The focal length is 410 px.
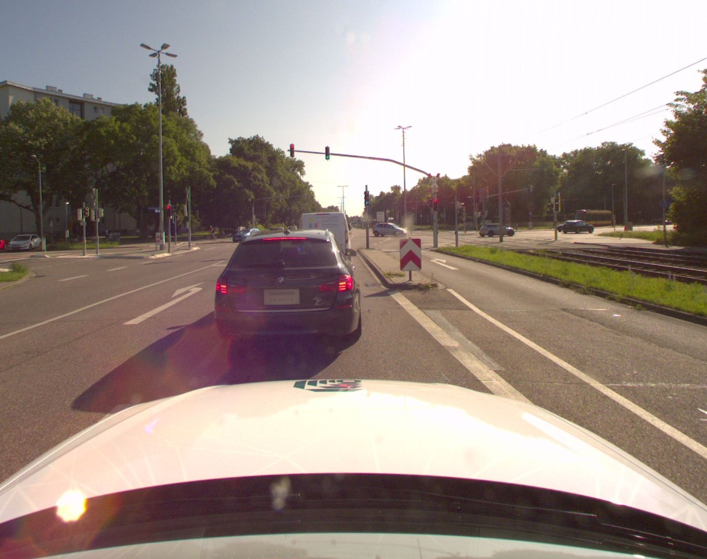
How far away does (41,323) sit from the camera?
678 centimetres

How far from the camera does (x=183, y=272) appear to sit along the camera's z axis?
14.3 metres

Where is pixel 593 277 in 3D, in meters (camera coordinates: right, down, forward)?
(5.89, -0.13, 10.89)

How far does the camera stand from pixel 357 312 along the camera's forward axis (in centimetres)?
469

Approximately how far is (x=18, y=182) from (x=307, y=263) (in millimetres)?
53309

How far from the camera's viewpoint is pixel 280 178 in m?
63.5

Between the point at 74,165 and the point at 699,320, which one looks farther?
the point at 74,165

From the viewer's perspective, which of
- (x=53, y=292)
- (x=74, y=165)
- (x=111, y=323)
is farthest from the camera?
(x=74, y=165)

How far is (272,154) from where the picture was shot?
2560 inches

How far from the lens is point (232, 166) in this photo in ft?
180

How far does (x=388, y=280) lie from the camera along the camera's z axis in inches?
406

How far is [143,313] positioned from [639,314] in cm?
862

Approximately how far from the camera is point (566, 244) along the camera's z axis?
28770 millimetres

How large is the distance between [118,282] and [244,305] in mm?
9264

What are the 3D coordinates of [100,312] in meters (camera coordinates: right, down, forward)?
(-4.89, 0.62, 7.69)

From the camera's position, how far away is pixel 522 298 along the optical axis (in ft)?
28.8

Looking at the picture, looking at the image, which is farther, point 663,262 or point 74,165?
point 74,165

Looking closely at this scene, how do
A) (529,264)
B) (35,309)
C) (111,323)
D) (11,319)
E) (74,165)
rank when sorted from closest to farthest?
1. (111,323)
2. (11,319)
3. (35,309)
4. (529,264)
5. (74,165)

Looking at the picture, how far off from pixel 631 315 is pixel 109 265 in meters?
19.6

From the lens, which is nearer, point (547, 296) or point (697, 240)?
point (547, 296)

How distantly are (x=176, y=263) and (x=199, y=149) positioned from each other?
38.3 meters

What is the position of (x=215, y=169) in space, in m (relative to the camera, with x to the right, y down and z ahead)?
(-19.19, -14.89, 53.57)

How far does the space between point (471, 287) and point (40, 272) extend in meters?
17.0
